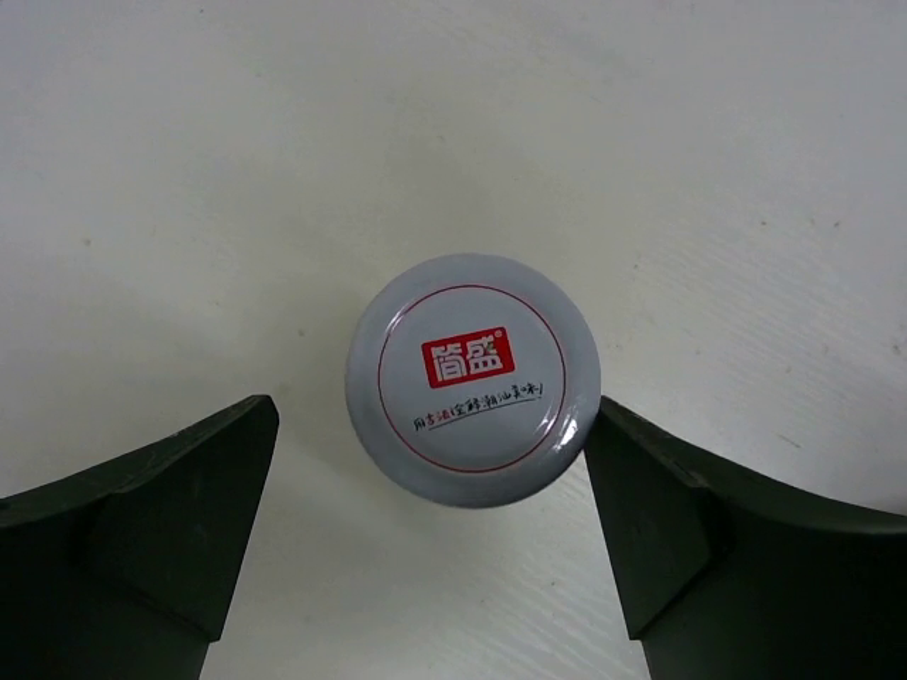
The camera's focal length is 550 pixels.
1. If the gripper were to line up with the grey-lidded jar, would it shift left or right?
right
2. Could you estimate how far the grey-lidded jar is from the camera?
13.1cm
